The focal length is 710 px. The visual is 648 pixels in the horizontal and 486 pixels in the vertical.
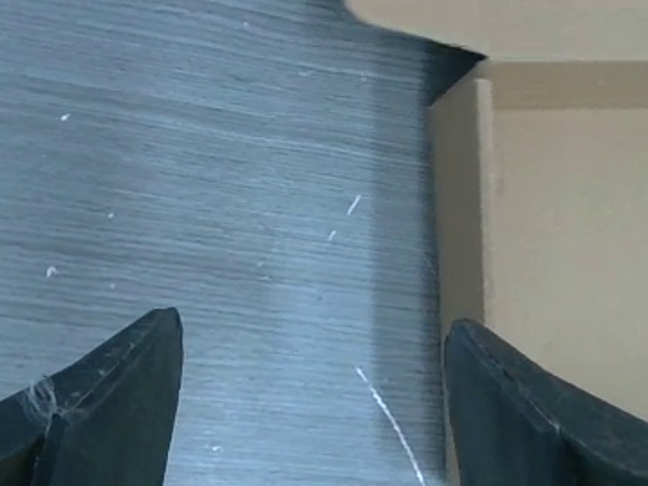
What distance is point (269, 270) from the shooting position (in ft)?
1.040

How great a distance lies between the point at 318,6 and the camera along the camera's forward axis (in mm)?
320

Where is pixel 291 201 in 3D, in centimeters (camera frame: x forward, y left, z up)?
(31.9, 1.5, 1.9)

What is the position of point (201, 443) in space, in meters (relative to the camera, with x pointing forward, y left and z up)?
(0.311, 0.054, -0.088)

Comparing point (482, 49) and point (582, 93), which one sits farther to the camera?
point (582, 93)

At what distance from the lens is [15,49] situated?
29.2 centimetres

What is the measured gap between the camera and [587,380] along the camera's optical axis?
0.351 m

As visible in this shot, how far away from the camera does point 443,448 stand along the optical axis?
0.336m

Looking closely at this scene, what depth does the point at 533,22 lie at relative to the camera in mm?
278

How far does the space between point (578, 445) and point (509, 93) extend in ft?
0.847

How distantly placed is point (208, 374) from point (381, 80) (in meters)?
0.155

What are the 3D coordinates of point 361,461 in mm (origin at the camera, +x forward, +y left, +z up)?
(327, -17, -101)

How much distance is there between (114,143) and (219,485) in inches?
6.16

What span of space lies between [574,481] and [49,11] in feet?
0.950

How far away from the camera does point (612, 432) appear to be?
0.085 m

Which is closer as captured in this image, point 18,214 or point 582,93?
point 18,214

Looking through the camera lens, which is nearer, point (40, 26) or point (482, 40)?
point (482, 40)

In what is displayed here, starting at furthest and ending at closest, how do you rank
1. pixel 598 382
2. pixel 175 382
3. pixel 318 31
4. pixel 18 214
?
pixel 598 382 → pixel 318 31 → pixel 18 214 → pixel 175 382

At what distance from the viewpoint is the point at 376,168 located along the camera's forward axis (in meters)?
0.327

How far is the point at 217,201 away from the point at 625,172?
20.3cm

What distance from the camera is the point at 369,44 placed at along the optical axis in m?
0.326

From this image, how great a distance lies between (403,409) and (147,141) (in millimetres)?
168

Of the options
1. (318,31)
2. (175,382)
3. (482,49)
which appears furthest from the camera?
(318,31)
